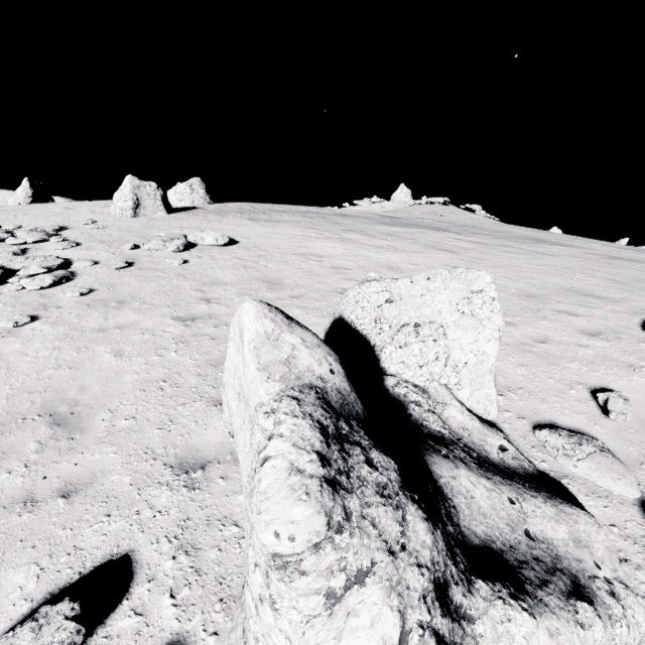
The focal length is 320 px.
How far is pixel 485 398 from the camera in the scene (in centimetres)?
476

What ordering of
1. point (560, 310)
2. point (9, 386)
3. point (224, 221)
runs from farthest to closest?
point (224, 221) → point (560, 310) → point (9, 386)

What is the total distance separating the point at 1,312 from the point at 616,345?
14.1 meters

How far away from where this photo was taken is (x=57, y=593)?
9.96 feet

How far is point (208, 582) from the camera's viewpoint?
310 centimetres

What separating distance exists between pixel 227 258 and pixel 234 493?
31.2 feet

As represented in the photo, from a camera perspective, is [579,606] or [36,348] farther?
[36,348]

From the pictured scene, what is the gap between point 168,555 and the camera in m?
3.27

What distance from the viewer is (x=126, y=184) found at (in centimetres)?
1859

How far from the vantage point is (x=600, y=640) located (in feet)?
7.28

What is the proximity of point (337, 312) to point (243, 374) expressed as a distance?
344cm

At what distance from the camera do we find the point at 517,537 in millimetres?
2762

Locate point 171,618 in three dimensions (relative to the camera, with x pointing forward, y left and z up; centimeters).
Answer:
(288, 134, -264)

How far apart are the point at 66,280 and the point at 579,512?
41.1 ft

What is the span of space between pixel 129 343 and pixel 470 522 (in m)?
6.76

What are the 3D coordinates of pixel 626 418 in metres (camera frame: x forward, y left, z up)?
(4.73, -4.46, -1.41)

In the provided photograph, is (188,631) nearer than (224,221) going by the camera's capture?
Yes

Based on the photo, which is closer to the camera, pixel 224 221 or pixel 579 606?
pixel 579 606

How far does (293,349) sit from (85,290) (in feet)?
29.8

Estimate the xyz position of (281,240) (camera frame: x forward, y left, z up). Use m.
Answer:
(14.65, 1.85, 3.73)

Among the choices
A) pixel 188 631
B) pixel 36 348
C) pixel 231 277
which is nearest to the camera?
pixel 188 631

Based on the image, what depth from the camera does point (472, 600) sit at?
2.05 m

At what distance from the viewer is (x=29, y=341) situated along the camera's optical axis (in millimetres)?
6816
